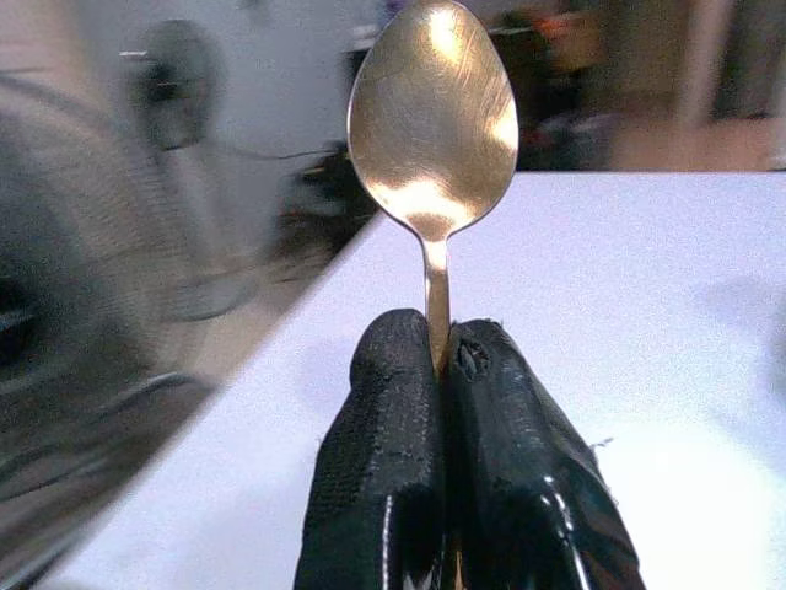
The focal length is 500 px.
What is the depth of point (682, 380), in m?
0.345
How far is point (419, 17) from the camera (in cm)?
11.8
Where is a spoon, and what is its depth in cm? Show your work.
Pixel: (430, 123)
Edge pixels: (381, 207), (516, 153)
Size in the image = sqrt((516 - 381)**2 + (207 - 153)**2) = 145 px
True size ~ 3.4 cm
Distance = focal length * true size / size in the image = 500 * 3.4 / 145 = 11.7 cm
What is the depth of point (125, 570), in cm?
26.2
